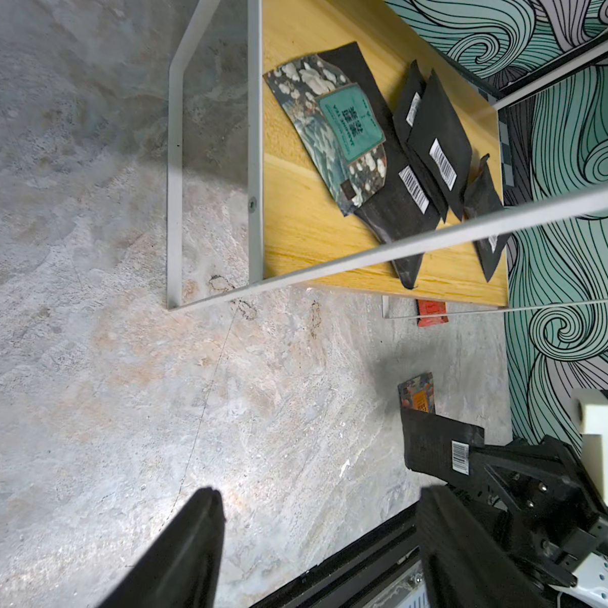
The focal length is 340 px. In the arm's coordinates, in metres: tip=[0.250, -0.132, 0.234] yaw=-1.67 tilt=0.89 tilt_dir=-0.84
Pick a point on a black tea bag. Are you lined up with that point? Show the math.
Black tea bag: pixel (437, 138)
Going straight down, the gripper lands at: (136, 412)
Gap right in the picture: about 0.155 m
Gap up in the picture: about 0.193 m
Picture right, in the arm's axes = (cos(yaw), sin(yaw)) = (cos(-1.67), sin(-1.67)) = (-0.099, -0.995)
Picture up, in the arm's axes = (-sin(yaw), cos(yaw)) = (0.995, -0.099)
Move = gap right * picture right + gap up * picture up = 0.155 * (-0.099, -0.995) + 0.193 * (0.995, -0.099) = (0.177, -0.173) m
New position = tip + move = (0.250, -0.132) + (0.177, -0.173) = (0.427, -0.305) m
Length of the move = sqrt(0.177^2 + (-0.173)^2) = 0.248 m
Lined up (within 0.02 m)? 0.248 >= 0.02, so no
